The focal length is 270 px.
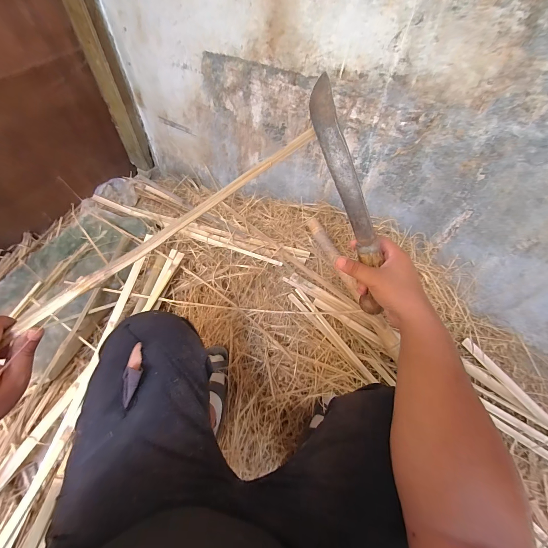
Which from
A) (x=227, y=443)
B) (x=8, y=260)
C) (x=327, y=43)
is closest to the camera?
(x=327, y=43)

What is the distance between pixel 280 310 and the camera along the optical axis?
80.8 centimetres

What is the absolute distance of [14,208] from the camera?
3.101 feet

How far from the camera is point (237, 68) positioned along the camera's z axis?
732 mm

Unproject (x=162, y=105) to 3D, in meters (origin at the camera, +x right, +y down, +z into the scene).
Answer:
(-0.416, -0.627, 0.983)

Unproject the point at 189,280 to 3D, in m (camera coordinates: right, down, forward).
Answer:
(-0.283, 0.021, 0.893)

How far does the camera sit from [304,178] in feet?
2.969

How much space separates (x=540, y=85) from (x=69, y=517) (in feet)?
3.157

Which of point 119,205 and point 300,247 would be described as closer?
point 300,247

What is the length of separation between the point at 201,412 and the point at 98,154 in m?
1.170

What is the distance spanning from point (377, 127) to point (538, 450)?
921 mm

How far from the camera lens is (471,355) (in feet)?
2.622

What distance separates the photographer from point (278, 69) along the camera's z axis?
2.237ft

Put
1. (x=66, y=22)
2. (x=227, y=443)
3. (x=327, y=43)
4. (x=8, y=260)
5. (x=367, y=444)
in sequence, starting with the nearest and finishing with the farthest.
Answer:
(x=367, y=444)
(x=327, y=43)
(x=227, y=443)
(x=66, y=22)
(x=8, y=260)

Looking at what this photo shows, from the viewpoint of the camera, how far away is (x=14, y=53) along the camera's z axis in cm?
76.4

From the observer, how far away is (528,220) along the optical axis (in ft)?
2.078

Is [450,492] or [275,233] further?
[275,233]

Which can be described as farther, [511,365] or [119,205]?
[119,205]

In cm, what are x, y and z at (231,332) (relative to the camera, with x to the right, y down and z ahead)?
(-12.8, 17.4, 81.0)

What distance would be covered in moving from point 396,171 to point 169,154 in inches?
37.47

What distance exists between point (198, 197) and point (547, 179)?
107.6 cm

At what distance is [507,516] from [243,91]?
0.963m

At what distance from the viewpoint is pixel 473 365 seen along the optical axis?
79.8 cm
